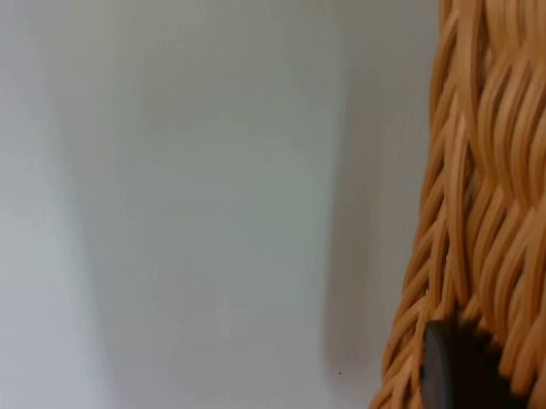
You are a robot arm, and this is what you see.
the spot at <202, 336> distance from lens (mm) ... 236
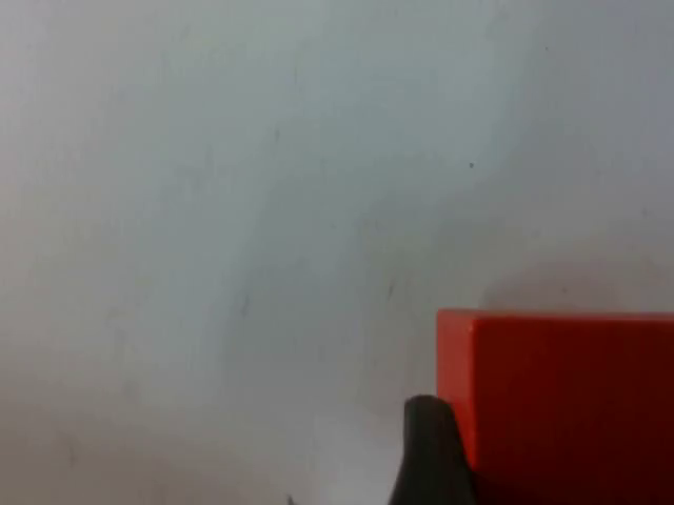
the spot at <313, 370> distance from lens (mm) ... 169
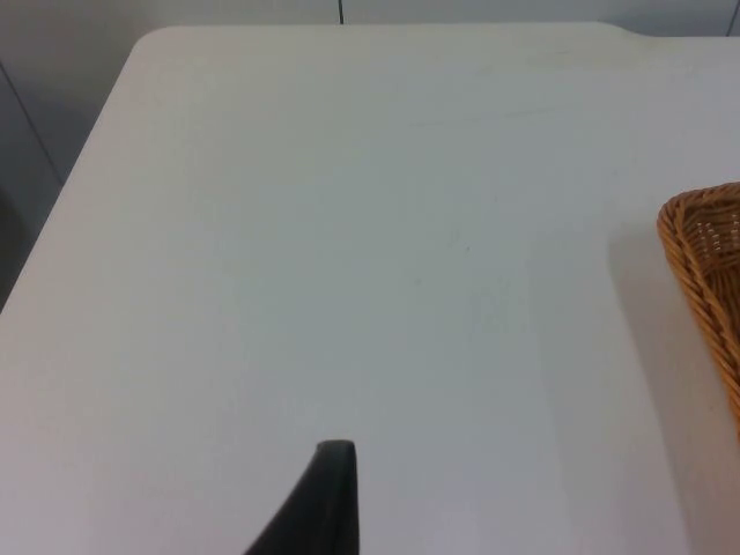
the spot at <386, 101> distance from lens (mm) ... 687
